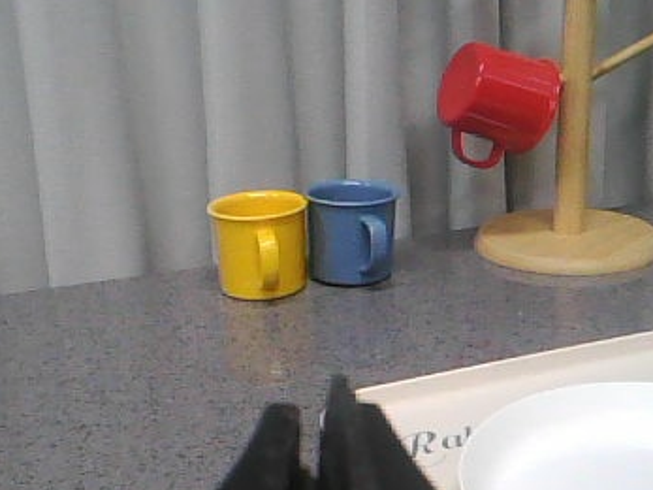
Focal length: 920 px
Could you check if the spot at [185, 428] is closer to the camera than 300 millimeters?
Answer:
Nope
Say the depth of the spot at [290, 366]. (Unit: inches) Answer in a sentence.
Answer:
Looking through the camera, the spot at [290, 366] is about 23.1 inches away.
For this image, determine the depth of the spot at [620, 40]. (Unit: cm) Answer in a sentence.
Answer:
The spot at [620, 40] sits 85.6 centimeters from the camera.
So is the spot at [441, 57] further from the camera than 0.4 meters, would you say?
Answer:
Yep
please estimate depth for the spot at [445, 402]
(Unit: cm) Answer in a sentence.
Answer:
The distance from the camera to the spot at [445, 402] is 52.2 centimeters.
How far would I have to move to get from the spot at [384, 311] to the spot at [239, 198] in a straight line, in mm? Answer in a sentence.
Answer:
Measured in 3D, the distance from the spot at [384, 311] to the spot at [239, 198] is 155 millimeters.
